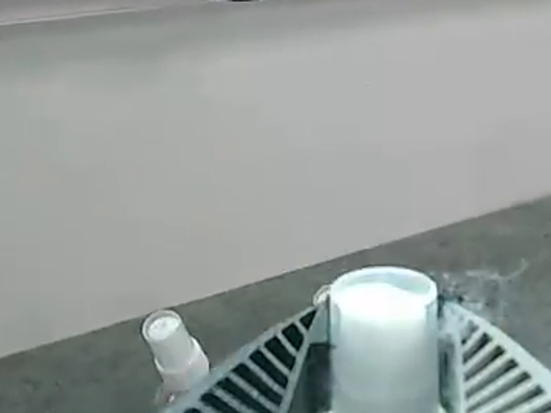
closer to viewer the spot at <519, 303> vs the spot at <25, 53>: spot at <25, 53>
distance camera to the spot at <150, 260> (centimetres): 52
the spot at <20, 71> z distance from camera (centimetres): 42
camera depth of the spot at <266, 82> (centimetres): 49
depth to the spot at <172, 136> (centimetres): 48
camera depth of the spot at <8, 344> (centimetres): 51
